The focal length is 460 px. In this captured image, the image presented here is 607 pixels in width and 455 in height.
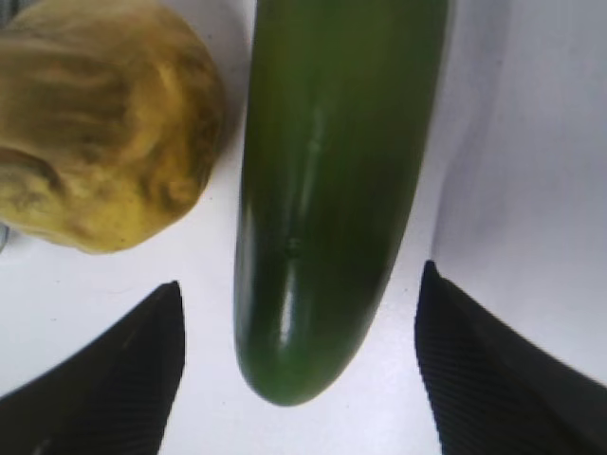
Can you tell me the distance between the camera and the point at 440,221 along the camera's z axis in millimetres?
137

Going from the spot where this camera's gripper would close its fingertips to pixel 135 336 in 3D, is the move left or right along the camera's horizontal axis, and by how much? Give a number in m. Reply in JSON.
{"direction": "left", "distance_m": 0.031}

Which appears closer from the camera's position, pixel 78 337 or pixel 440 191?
pixel 440 191

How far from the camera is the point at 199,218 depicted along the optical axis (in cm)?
16.3

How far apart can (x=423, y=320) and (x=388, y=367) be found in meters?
0.04

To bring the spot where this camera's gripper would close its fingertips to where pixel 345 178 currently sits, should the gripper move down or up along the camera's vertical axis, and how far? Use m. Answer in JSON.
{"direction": "up", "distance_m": 0.033}

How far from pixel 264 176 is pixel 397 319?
0.219ft

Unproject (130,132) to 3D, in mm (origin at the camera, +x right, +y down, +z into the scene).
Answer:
(-40, -18, 106)

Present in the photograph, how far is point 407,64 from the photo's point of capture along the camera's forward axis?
10.5cm

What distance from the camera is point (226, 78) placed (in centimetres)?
14.9

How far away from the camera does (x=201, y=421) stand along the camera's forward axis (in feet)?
0.59

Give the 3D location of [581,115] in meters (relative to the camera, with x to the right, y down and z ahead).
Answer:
(0.071, -0.024, 0.120)

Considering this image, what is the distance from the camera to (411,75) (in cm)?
10.6

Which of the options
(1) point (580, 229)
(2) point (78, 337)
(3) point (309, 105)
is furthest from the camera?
(2) point (78, 337)

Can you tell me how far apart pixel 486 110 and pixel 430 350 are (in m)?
0.07

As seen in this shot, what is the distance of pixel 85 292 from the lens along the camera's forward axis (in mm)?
186

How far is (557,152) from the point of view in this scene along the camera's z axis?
124mm

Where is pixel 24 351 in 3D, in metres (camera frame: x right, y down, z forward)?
(-0.123, 0.061, 0.204)

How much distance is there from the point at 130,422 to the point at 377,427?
0.318 ft

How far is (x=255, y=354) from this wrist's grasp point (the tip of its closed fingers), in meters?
0.02

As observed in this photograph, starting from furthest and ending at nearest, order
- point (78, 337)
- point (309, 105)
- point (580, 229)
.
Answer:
point (78, 337) > point (580, 229) > point (309, 105)

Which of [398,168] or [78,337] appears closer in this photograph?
[398,168]

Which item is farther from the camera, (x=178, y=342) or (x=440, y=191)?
(x=440, y=191)

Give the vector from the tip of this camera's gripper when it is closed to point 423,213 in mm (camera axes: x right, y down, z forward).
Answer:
(36, -24, 17)

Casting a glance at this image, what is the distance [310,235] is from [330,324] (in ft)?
0.08

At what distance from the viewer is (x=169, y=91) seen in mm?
112

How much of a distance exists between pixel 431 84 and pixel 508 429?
0.08m
